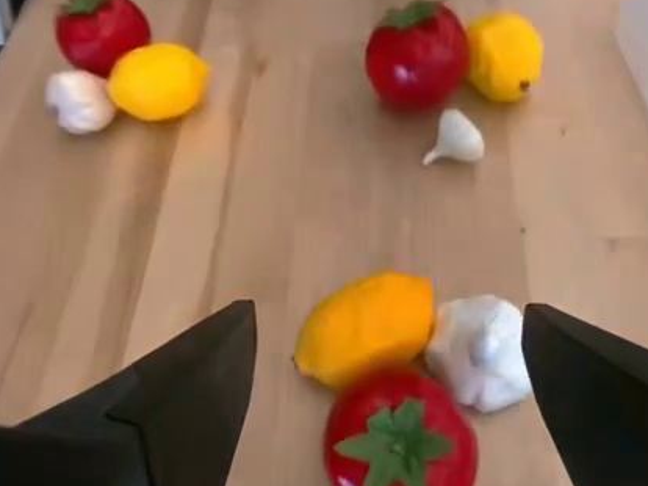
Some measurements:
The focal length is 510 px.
- I need the 3D location of the orange-yellow lemon in the camera's coordinate frame (x right, y down, z forward). What is it in inches?
= (0.3, 1.6, 9.5)
- Camera-frame coordinates of the garlic bulb (x right, y down, z forward), in inches?
= (2.4, 2.0, 9.0)
